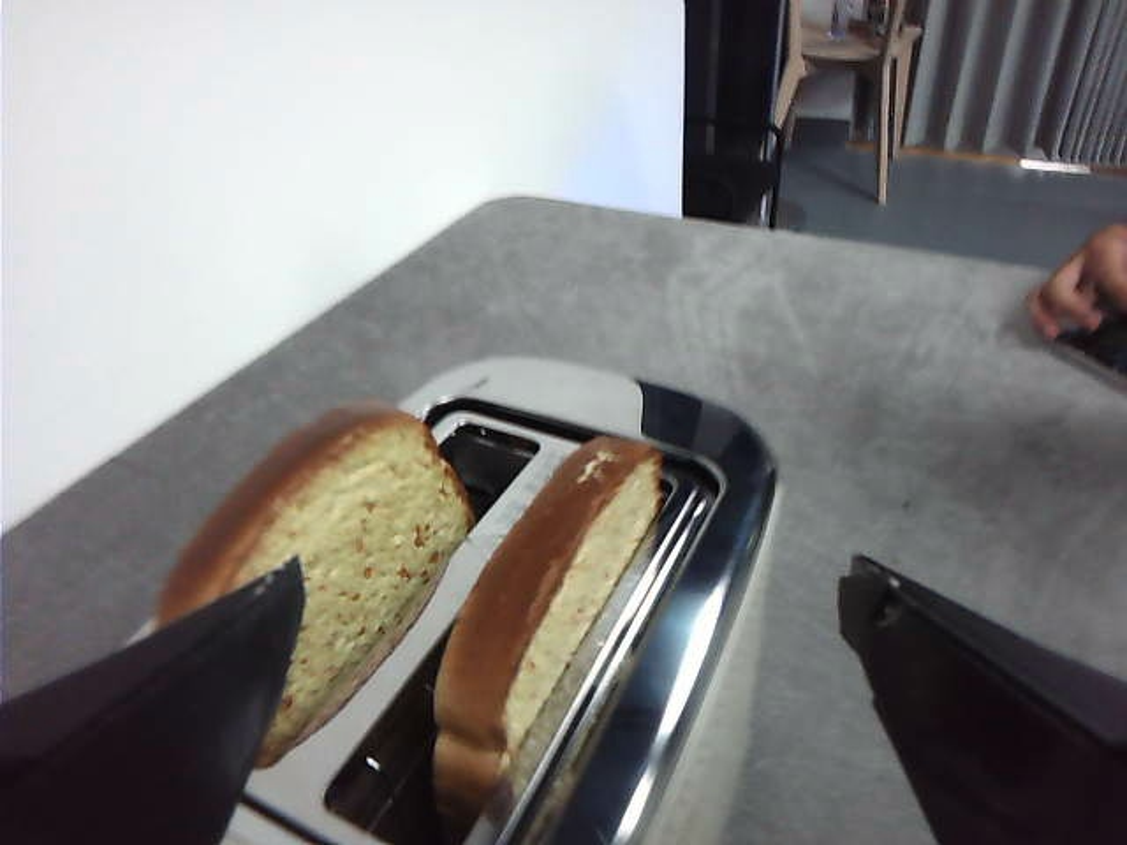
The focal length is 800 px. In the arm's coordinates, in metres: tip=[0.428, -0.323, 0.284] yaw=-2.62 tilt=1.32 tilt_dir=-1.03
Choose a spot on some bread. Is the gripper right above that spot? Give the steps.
Bread: at (546, 618)
Where the gripper would land: below the picture
Error right in the picture ≈ -0.011 m
Error up in the picture ≈ 0.036 m
Picture right, in the arm's axes = (cos(yaw), sin(yaw)) = (cos(-2.62), sin(-2.62)) = (-0.867, -0.498)
Picture up, in the arm's axes = (-sin(yaw), cos(yaw)) = (0.498, -0.867)
Move = error right × picture right + error up × picture up = -0.011 × (-0.867, -0.498) + 0.036 × (0.498, -0.867) = (0.027, -0.026) m
Goal = tip + move = (0.428, -0.323) + (0.027, -0.026) = (0.455, -0.349) m
Length of the move = √(0.027² + (-0.026)²) = 0.037 m
Lined up (within 0.02 m)? 0.037 ≥ 0.02, so no
